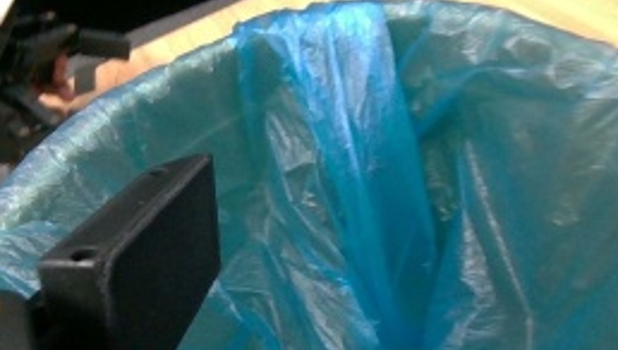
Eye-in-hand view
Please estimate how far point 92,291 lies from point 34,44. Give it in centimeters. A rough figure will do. Just about 41 cm.
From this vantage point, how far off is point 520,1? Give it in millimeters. Maybe 489 mm.
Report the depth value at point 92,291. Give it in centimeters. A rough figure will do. Depth: 7 cm.
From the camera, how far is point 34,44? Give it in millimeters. Around 415 mm.
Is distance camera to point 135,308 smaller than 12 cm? yes
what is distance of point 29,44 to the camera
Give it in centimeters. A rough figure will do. It's about 41 cm away.
